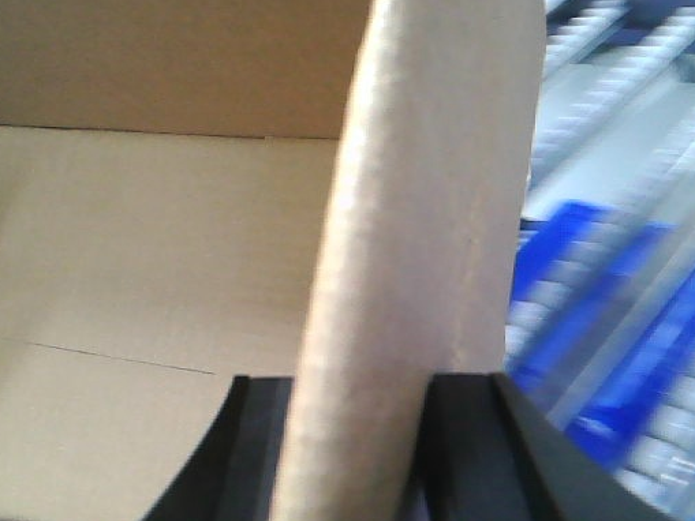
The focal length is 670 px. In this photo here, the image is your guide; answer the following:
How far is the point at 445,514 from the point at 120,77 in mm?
302

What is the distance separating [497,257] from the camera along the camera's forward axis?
19.0cm

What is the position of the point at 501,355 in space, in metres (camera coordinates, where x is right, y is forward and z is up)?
(0.053, 0.235, -0.033)

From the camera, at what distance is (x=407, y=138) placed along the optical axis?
0.090 m

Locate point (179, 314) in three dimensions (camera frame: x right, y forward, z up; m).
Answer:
(-0.088, 0.361, -0.028)

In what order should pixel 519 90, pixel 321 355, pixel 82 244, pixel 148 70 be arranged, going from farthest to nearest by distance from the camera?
pixel 82 244, pixel 148 70, pixel 519 90, pixel 321 355

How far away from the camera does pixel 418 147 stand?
9.4 cm

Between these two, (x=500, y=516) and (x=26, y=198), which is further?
(x=26, y=198)

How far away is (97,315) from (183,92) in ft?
0.443

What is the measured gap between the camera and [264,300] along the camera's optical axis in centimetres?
34.6

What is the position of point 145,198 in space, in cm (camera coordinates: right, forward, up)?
(-11.4, 38.7, 3.5)

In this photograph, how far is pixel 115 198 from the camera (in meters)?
0.395

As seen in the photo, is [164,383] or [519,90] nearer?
[519,90]

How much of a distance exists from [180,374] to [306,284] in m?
0.081

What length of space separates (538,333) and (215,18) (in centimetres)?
48.6

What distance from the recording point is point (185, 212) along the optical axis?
0.375m

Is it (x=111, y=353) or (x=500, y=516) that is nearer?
(x=500, y=516)

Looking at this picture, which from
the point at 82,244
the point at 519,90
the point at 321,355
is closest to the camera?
the point at 321,355

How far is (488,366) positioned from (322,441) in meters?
0.115

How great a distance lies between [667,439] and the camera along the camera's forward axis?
0.549 m

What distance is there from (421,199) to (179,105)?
280 mm

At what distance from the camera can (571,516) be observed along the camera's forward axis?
7.1cm

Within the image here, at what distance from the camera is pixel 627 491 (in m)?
0.079
